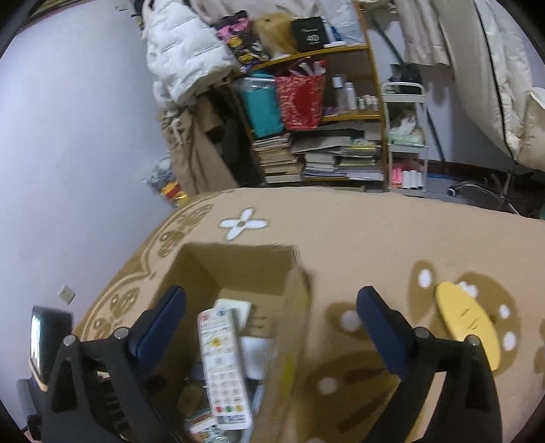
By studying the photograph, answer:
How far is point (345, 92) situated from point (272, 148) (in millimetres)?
463

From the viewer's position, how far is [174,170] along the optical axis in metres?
1.10

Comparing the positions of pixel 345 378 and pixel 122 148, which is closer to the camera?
pixel 345 378

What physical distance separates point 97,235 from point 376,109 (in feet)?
5.05

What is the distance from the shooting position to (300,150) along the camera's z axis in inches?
40.36

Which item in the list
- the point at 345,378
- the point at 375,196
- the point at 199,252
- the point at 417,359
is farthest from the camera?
the point at 375,196

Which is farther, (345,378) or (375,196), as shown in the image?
(375,196)

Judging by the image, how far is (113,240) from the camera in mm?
974

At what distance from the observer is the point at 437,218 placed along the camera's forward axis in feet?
0.95

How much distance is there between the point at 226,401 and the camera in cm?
15.1

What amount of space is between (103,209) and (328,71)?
1.39m

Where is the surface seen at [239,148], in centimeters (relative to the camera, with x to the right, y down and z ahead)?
(-19.7, -43.4, 122.0)

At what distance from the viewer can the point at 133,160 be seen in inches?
40.36

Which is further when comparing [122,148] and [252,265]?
[122,148]

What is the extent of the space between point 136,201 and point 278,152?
86.3 cm

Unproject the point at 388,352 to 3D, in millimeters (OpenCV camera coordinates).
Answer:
(49, 55, 69)

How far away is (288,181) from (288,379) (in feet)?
3.48

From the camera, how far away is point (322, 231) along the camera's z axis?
1.151 feet

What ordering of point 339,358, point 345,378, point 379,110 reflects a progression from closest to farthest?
point 345,378 → point 339,358 → point 379,110

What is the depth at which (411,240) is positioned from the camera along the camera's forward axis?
0.914 ft

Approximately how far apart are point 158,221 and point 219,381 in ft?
4.13

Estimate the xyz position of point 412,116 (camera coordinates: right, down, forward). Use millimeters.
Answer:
(639, -486, 735)

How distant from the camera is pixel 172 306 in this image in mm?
93
